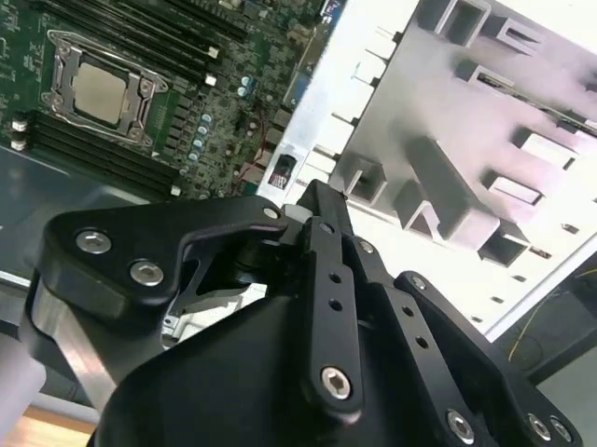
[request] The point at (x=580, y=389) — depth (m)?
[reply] Approximately 1.608 m.
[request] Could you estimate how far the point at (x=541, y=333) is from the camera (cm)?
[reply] Somewhere near 160.0 cm.
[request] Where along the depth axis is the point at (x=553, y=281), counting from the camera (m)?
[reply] About 0.443 m.
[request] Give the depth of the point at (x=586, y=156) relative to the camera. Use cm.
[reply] It's roughly 35.2 cm from the lens.
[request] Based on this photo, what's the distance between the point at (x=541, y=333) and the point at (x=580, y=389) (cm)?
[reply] About 30.5 cm apart.
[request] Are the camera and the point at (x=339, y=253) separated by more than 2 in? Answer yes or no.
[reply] Yes
